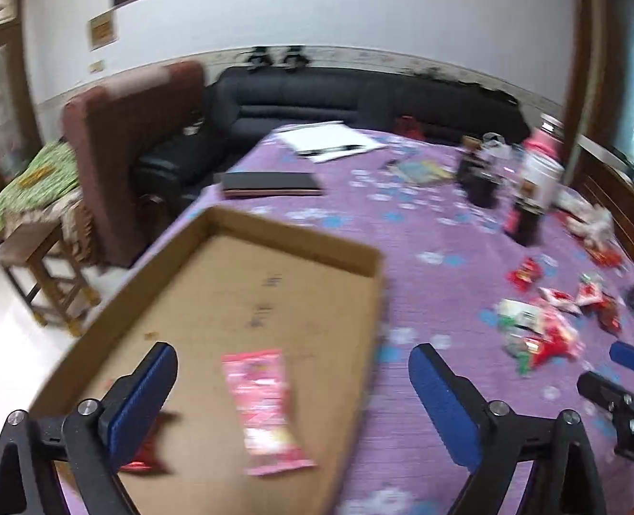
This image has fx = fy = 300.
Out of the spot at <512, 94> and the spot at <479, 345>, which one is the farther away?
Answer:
the spot at <512, 94>
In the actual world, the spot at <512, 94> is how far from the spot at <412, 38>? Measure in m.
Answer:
roughly 0.69 m
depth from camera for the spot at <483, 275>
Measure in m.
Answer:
roughly 0.32 m
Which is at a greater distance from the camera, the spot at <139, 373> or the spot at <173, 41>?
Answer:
the spot at <173, 41>
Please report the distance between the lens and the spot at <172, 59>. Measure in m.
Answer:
roughly 1.46 m
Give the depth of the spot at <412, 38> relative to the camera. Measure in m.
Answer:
roughly 1.26 m
